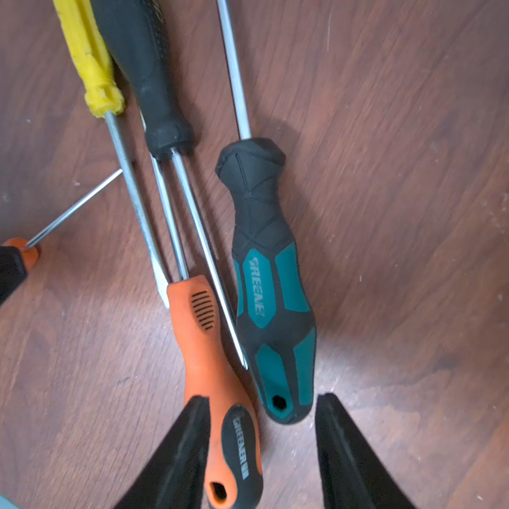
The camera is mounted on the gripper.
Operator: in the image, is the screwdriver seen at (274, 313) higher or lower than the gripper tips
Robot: higher
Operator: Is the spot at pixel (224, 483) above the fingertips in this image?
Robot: no
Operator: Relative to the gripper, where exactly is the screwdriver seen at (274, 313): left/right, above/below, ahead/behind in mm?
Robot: 3 right, 20 up, 24 forward
